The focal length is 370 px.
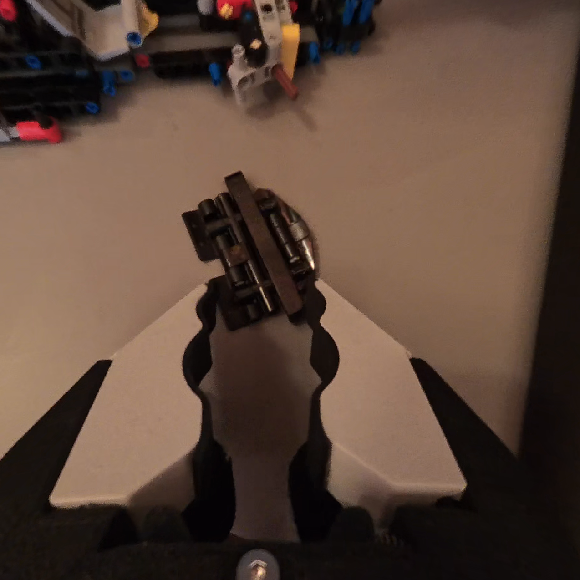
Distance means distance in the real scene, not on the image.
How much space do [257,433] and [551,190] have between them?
187mm

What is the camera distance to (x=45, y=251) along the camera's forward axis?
151mm

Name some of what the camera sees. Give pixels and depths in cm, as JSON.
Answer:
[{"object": "half-built car chassis", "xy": [56, 23], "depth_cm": 14.3}, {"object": "small black brick assembly", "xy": [250, 255], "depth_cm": 15.6}]

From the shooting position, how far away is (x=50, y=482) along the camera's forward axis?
2.33 inches

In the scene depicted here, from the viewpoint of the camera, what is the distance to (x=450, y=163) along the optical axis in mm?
194

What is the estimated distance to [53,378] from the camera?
0.137m

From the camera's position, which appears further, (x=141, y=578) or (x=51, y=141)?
(x=51, y=141)

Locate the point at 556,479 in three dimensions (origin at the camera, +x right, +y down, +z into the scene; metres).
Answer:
(0.100, 0.072, 0.140)

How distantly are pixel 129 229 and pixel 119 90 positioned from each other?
0.071 meters

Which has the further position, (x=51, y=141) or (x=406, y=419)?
(x=51, y=141)

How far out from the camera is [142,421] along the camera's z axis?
0.237 feet

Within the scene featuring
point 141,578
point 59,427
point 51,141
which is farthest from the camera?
point 51,141

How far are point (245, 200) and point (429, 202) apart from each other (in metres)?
0.090

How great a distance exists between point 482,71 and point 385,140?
7.2cm

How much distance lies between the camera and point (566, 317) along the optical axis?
0.537 ft

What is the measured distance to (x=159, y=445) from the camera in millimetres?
68

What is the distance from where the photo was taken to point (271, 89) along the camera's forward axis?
19.0cm

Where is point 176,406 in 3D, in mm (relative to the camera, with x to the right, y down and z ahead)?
(-25, 26, 76)
